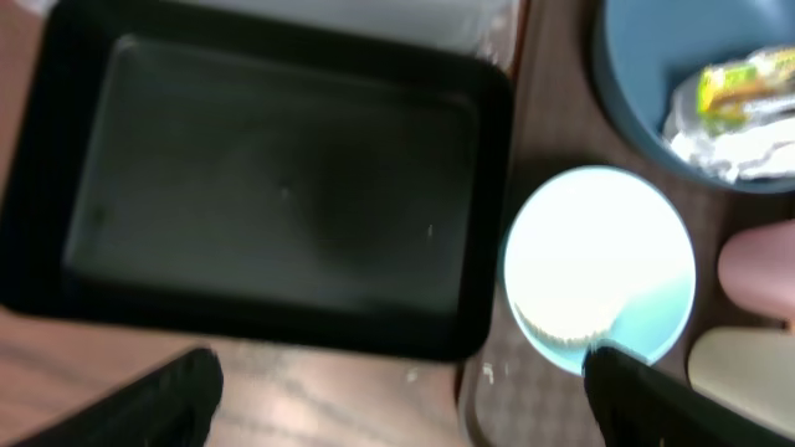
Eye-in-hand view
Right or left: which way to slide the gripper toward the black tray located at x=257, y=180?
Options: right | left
left

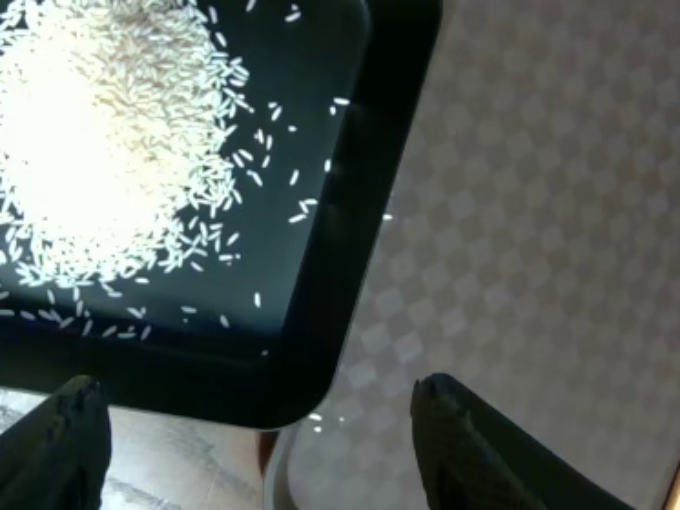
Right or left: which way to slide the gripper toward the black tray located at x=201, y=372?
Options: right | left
left

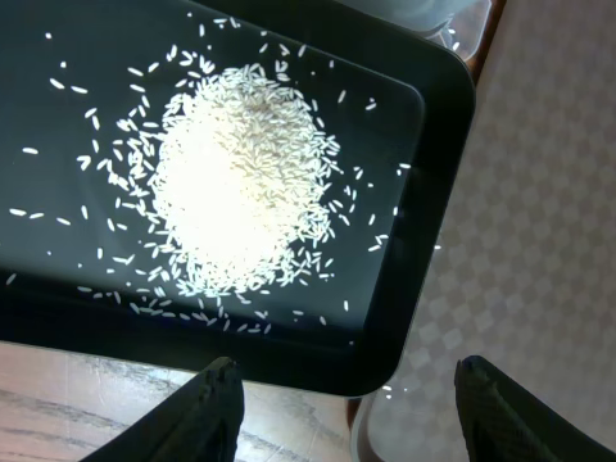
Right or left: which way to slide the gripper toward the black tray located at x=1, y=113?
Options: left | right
left

